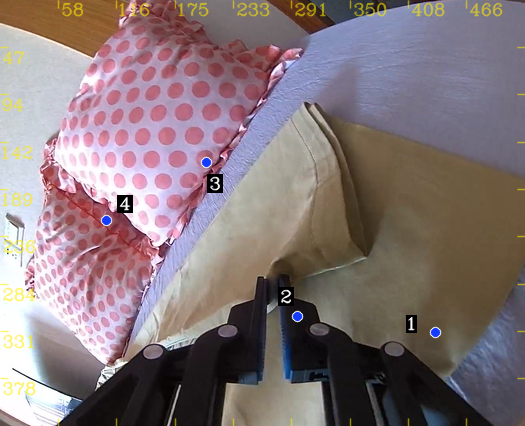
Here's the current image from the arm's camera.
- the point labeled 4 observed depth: 51 centimeters
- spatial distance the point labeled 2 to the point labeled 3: 33 centimeters
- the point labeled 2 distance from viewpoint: 9 centimeters
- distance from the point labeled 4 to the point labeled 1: 64 centimeters
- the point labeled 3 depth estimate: 37 centimeters
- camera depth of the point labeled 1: 7 centimeters
